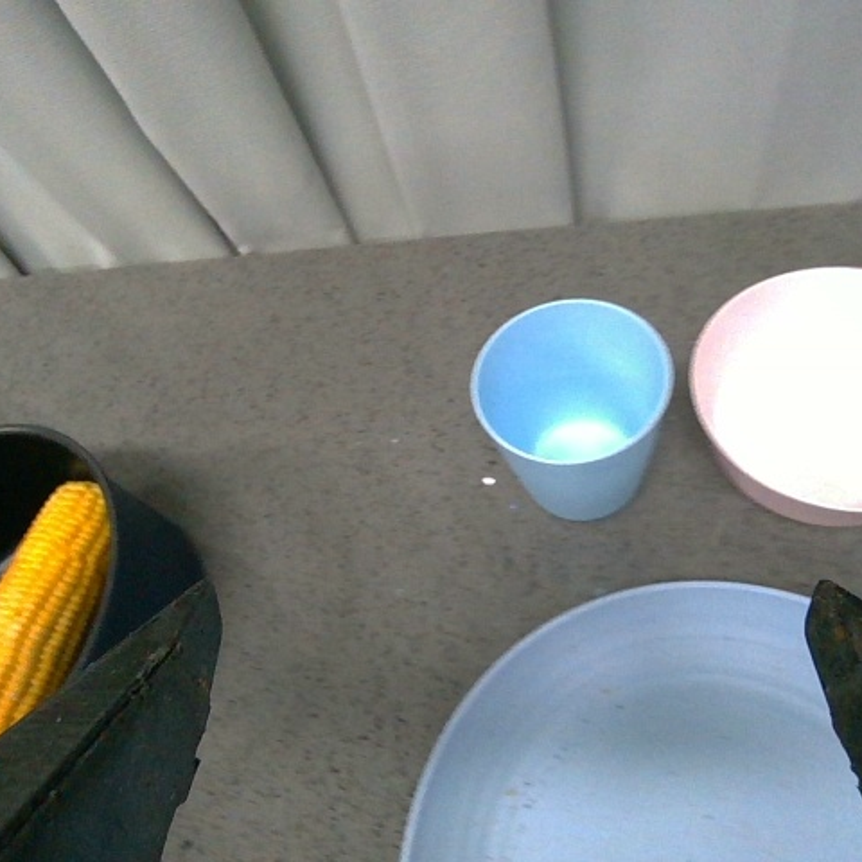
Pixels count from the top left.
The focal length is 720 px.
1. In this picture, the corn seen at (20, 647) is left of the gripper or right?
left
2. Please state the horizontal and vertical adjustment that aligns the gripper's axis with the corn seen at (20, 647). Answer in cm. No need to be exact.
20 cm left, then 17 cm down
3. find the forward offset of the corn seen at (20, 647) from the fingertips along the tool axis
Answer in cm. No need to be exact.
about 15 cm
